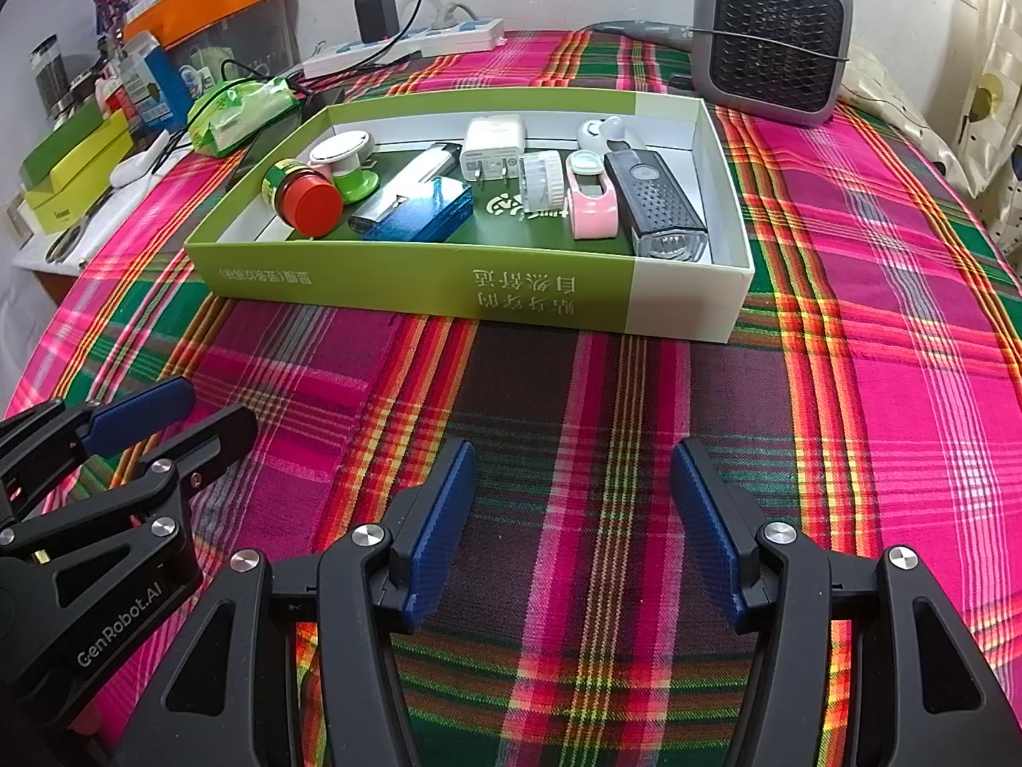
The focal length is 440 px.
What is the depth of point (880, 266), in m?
0.179
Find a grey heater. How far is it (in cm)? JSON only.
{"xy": [774, 40], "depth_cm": 23.0}
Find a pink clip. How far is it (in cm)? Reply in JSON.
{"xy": [590, 201], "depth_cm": 16.7}
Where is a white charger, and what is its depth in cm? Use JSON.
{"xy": [494, 143], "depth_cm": 20.3}
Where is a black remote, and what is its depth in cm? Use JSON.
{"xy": [655, 209], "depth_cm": 16.0}
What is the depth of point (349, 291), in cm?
15.2
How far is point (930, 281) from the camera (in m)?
0.173
